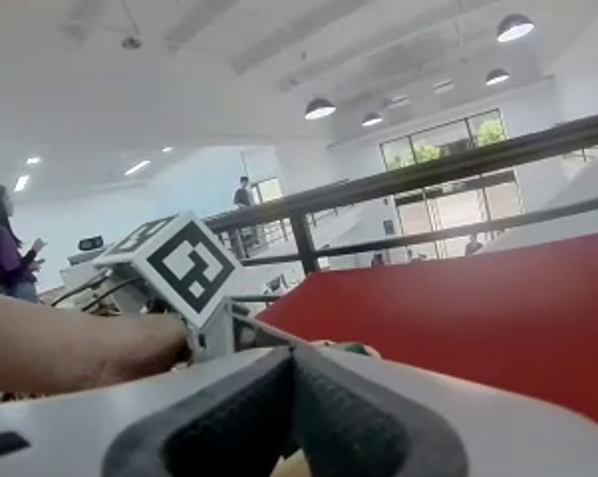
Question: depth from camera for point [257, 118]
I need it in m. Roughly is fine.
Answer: 5.6

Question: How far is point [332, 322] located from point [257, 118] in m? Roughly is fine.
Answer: 5.7

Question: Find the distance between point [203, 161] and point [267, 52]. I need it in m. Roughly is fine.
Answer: 2.5

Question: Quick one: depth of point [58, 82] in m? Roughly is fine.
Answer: 3.1

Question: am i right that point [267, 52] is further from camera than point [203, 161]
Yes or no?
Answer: no

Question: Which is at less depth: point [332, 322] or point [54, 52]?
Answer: point [332, 322]

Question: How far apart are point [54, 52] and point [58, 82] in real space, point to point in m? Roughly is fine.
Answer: 0.4

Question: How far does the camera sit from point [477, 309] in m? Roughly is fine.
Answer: 0.5

